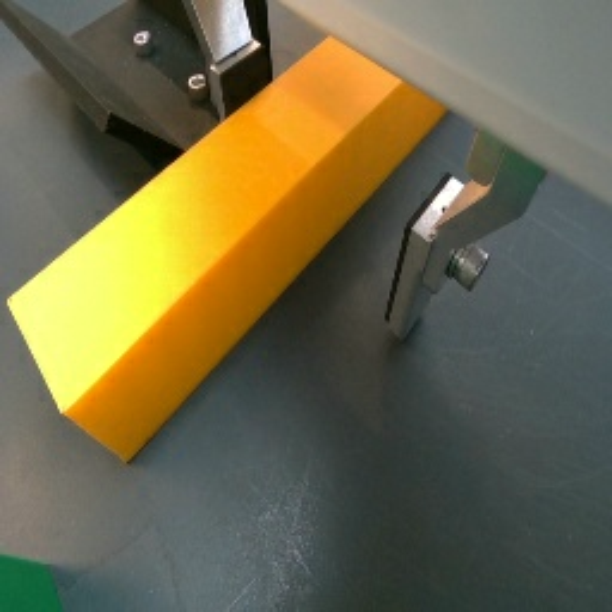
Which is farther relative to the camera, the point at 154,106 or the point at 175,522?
the point at 154,106

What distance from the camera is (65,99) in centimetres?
20.9

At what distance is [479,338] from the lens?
5.35 inches

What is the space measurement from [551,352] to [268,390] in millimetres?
101

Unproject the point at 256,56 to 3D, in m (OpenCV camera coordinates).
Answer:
(-0.016, -0.071, 0.141)

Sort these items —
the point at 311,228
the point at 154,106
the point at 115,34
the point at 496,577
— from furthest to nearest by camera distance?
the point at 115,34 > the point at 154,106 > the point at 311,228 > the point at 496,577

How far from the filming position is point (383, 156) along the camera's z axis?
0.520ft

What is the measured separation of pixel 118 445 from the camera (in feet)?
0.373

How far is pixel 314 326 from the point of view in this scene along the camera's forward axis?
0.463 ft

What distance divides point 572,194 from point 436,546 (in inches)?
5.16

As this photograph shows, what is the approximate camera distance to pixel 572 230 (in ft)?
0.505

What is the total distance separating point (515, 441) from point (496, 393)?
0.013 metres

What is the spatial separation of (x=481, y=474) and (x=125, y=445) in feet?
0.368

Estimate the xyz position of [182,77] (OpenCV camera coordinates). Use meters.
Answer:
(-0.063, -0.092, 0.200)

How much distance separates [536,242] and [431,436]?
8.1cm

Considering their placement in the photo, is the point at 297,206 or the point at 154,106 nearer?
the point at 297,206

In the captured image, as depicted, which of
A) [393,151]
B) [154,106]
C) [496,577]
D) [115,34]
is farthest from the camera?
[115,34]

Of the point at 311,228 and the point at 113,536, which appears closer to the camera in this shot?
the point at 113,536

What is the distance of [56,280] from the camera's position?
0.109 meters

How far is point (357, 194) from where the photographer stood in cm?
15.6

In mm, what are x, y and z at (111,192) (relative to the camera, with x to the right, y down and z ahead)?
(-89, -40, 176)

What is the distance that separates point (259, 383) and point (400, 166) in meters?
0.102

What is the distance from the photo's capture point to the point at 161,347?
10.9 centimetres
